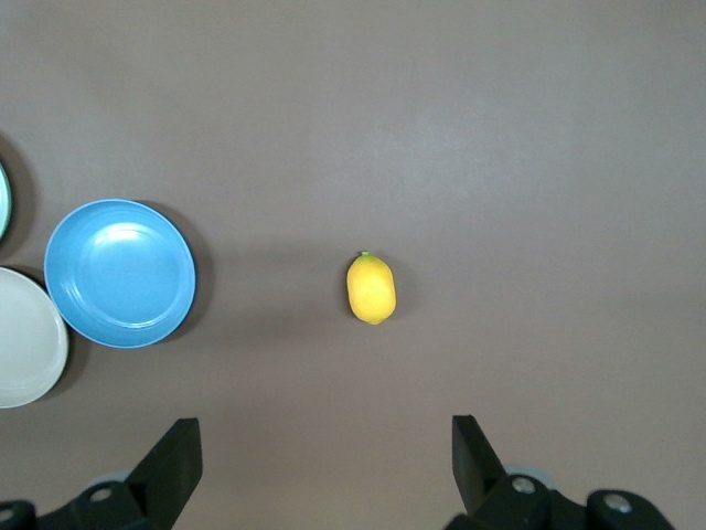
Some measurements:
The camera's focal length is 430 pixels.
* **more distant of point <501, 480> / point <117, 49>:** point <117, 49>
* **point <139, 82> camera range (cm):** 54.1
* **point <644, 288> depth from viewpoint (cm):** 56.8
* **straight-line distance point <644, 288> to point <634, 396> (cm):** 15.4
